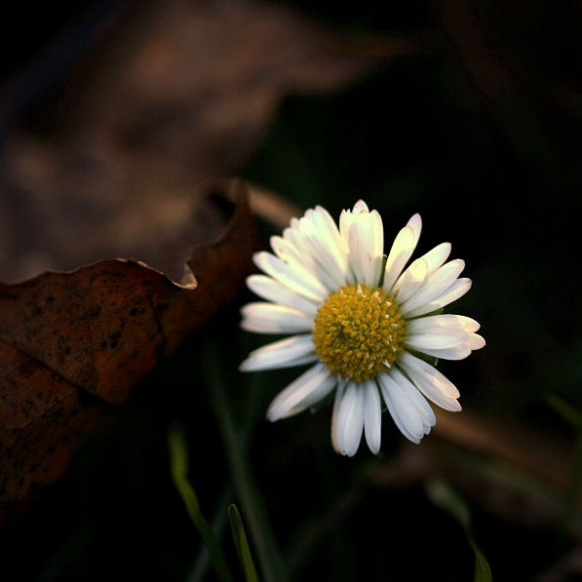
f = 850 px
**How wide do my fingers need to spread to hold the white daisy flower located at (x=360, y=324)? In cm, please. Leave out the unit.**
2.1

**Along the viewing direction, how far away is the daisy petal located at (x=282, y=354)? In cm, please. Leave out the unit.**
7.6

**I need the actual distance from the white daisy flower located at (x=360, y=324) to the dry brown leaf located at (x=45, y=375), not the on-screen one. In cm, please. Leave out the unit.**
2.7

